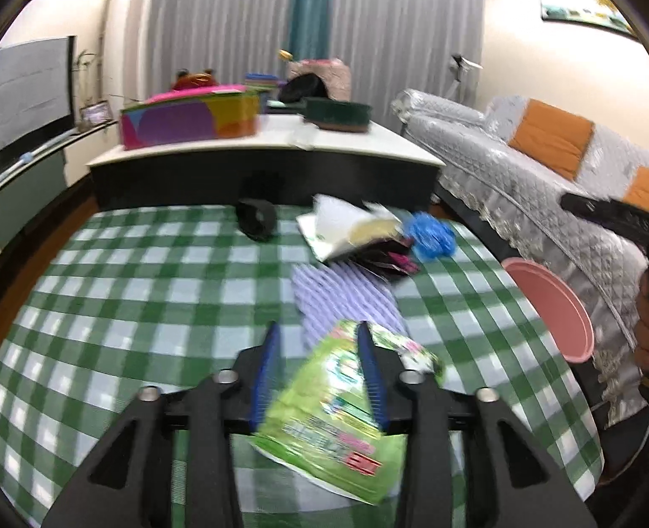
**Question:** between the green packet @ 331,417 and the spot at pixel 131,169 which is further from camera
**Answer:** the spot at pixel 131,169

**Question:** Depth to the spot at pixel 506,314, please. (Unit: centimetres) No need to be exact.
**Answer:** 25 centimetres

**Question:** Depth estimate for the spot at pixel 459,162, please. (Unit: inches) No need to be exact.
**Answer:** 40 inches

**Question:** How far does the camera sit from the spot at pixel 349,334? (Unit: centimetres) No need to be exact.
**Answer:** 19 centimetres

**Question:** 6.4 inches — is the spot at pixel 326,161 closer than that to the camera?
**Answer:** no

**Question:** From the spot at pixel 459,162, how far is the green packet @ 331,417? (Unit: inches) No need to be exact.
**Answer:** 48 inches

